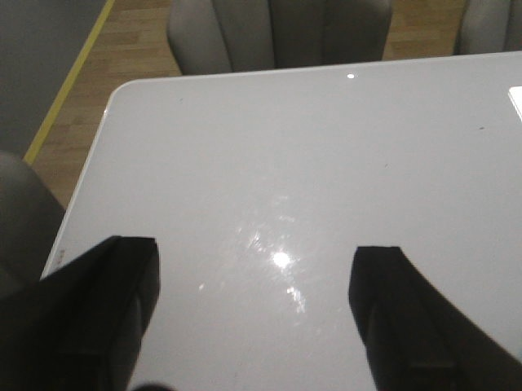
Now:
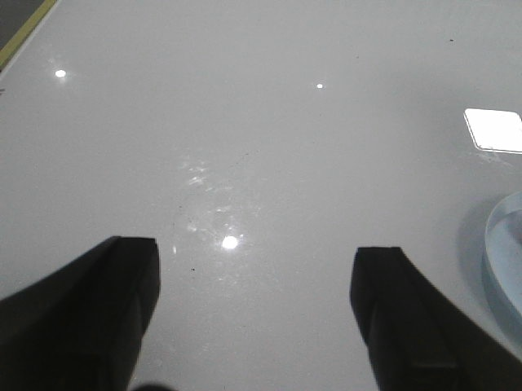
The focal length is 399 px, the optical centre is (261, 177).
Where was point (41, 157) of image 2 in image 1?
hidden
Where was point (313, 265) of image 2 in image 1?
out of view
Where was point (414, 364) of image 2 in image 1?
on the gripper
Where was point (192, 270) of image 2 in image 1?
out of view
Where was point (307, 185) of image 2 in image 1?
[349, 344]
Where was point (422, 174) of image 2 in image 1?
hidden
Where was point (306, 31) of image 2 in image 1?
[327, 140]
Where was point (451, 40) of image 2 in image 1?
[478, 129]
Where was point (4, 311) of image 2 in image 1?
on the gripper
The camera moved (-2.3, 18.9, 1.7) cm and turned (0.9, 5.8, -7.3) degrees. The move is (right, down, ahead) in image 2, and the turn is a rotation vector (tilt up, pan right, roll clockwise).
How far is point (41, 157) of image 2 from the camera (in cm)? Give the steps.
Same point in image 1: hidden, so can't triangulate
Depth by eye ~ 43.5 cm
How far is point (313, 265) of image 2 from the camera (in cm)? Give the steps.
Same point in image 1: out of view, so can't triangulate
Depth by eye ~ 36.6 cm
